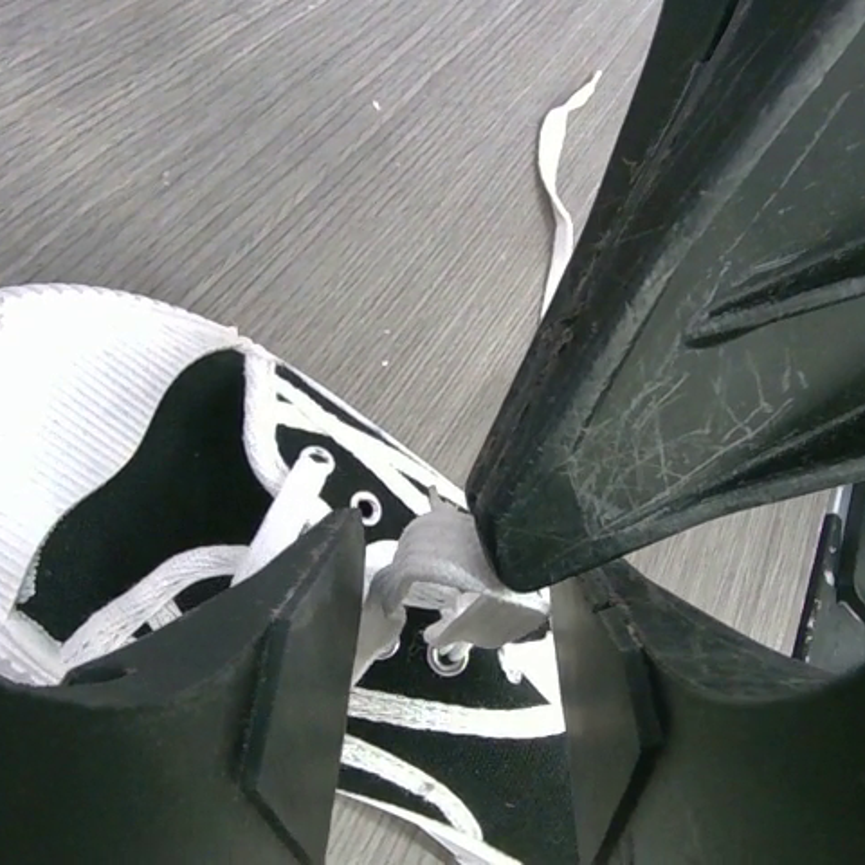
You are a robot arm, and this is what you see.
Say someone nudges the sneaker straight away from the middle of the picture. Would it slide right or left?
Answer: left
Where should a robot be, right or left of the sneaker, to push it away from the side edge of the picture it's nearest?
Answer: left
